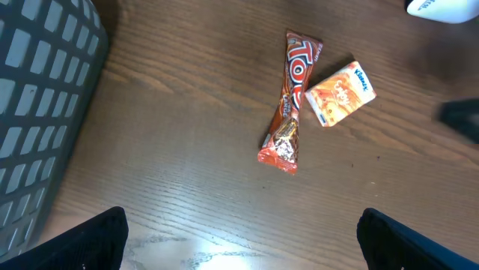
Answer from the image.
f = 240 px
Does the orange box @ [337, 97] measure wider than 3.3 in across? -> no
Range to the red-orange candy bar @ [278, 152]? -> about 11.9 in
What's your best estimate of how long the orange box @ [337, 97] is? -> about 3.0 in
Can you tell how far the grey plastic basket @ [54, 41] is from the camera? -> about 8.0 in
